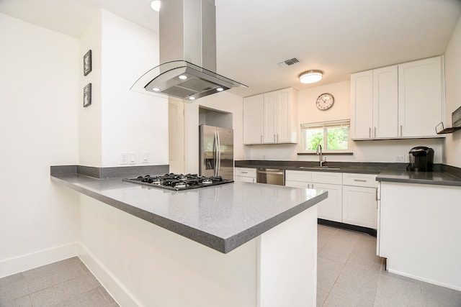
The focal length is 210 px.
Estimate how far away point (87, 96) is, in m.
2.082
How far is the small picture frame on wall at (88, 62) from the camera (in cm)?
210.2
